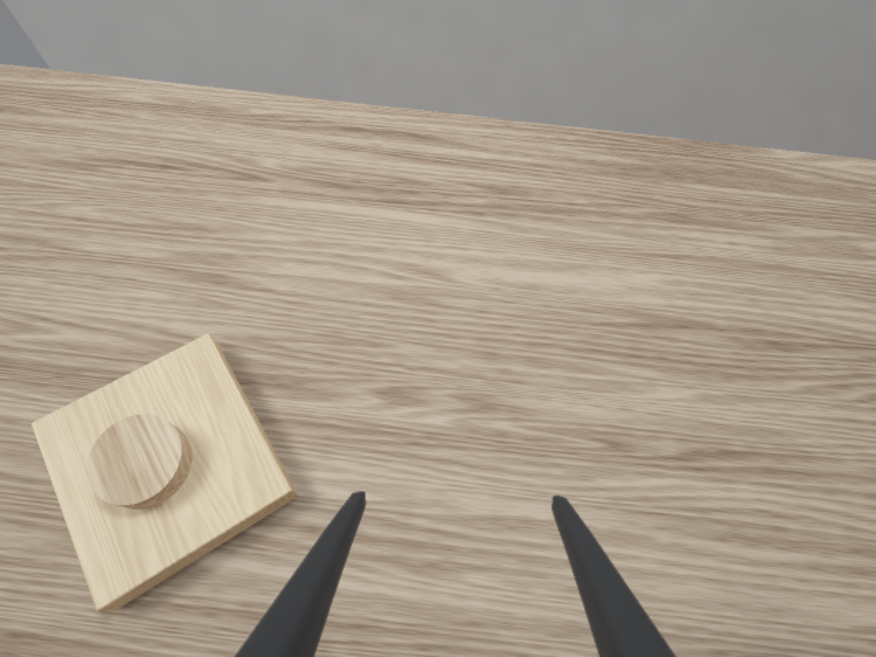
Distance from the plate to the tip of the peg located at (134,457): 1.2 centimetres
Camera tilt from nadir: 26 deg
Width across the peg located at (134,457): 3.7 centimetres
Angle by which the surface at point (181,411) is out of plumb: 90 deg
